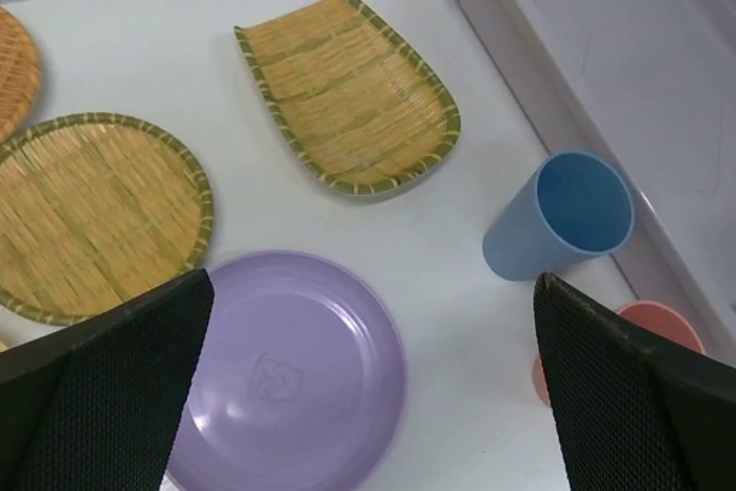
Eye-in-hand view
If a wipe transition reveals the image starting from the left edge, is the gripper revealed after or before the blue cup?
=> Before.
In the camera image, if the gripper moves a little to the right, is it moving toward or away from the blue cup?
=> Toward.
